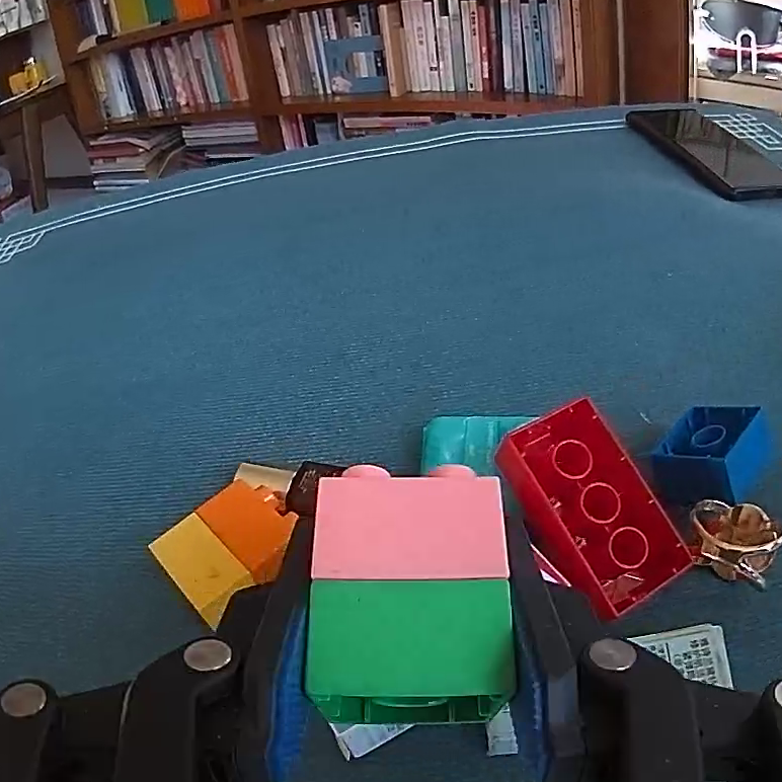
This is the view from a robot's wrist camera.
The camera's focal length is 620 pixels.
Suppose the pink block at <375, 526> is centered in the frame; which way should the camera turn to center the black phone instead, right or left?
(A) right
(B) left
A
To bring the camera into contact with one of the black phone or the pink block at <375, 526>, which needs more travel?
(A) the black phone
(B) the pink block
A
Assuming they are the same real size, which would fill more of this camera's frame, the pink block at <375, 526> or the black phone?
(A) the pink block
(B) the black phone
A
Rejecting the object shown higher in the frame, which of the green block at <392, 649> or the black phone would be chosen?
(A) the black phone
(B) the green block
B
Which side edge of the image, right or left, would the black phone reach first if pushed sideways along the shortest route out?
(A) left
(B) right
B
